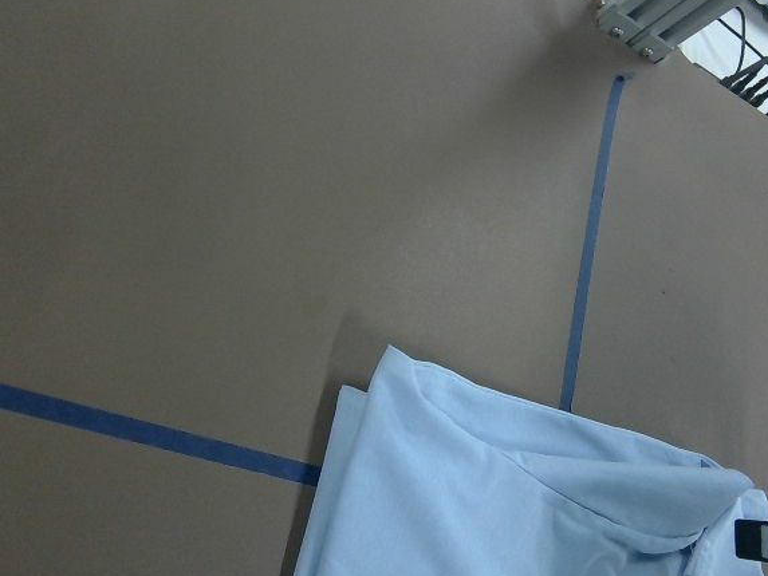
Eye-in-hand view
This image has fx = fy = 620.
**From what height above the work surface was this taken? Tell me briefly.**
It's 0.33 metres up.

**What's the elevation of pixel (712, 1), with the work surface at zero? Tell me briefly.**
Its height is 0.07 metres.

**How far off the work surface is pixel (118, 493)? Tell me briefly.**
It's 0.00 metres up.

